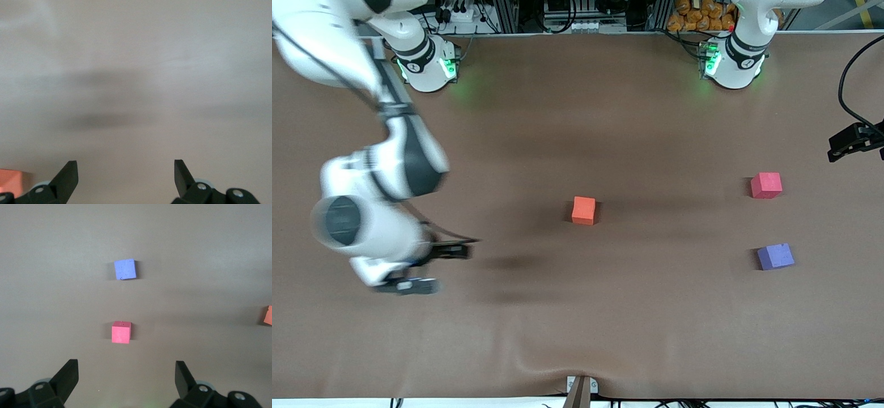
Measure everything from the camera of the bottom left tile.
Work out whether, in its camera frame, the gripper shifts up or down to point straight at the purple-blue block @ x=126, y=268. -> up
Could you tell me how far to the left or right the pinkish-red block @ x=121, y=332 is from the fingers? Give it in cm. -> 4.4 centimetres left
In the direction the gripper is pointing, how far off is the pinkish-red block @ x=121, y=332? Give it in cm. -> ~39.0 centimetres
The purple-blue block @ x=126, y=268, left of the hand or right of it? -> left
